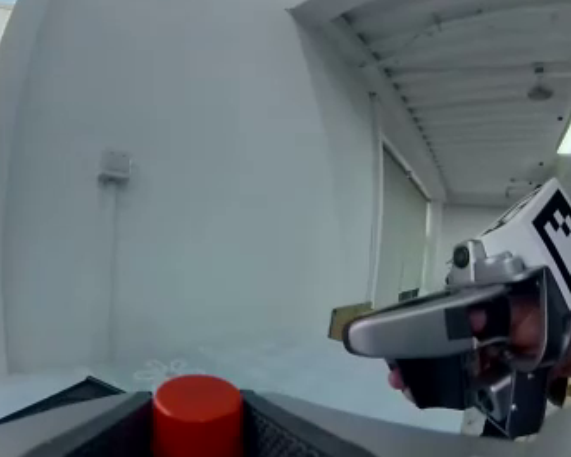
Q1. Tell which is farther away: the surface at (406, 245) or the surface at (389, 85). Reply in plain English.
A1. In this photo, of the surface at (406, 245) and the surface at (389, 85), the more distant one is the surface at (406, 245).

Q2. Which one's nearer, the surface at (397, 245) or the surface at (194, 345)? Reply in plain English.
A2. Comparing the surface at (397, 245) with the surface at (194, 345), the nearer to the camera is the surface at (194, 345).

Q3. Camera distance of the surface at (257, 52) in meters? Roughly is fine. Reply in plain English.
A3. Measured from the camera, the surface at (257, 52) is 1.1 m away.

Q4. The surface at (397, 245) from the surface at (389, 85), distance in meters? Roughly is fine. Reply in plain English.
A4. The direct distance between the surface at (397, 245) and the surface at (389, 85) works out to 1.8 m.

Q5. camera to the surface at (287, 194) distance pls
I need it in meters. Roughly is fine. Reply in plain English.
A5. Relative to the camera, the surface at (287, 194) sits at a depth of 1.2 m.

